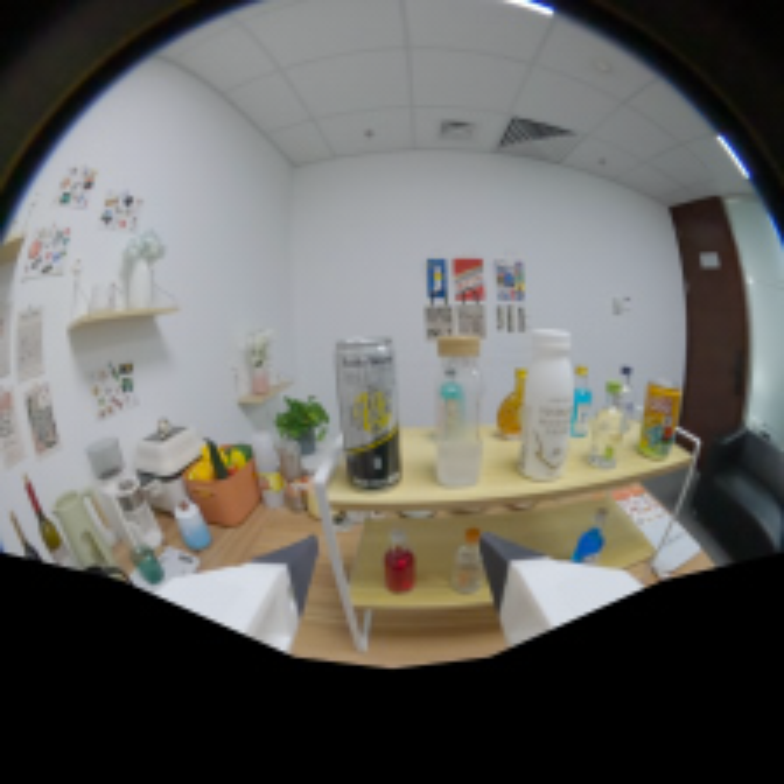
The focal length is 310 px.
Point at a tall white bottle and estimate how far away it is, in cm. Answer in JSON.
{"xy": [547, 407], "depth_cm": 25.7}
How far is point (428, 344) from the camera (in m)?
2.051
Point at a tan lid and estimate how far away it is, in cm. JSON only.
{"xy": [460, 344], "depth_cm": 25.6}
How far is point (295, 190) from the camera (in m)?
1.843
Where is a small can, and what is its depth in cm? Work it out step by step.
Position in the image: (362, 365)
Opposite edges: (342, 415), (398, 411)
Size in pixels = sqrt((398 - 342)**2 + (415 - 411)**2) = 56 px
Real size ~ 5.0 cm
Depth = focal length * real size / size in pixels = 310 * 5.0 / 56 = 27.7 cm
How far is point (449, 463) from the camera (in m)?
0.279
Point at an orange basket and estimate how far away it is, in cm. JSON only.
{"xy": [225, 502], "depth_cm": 65.5}
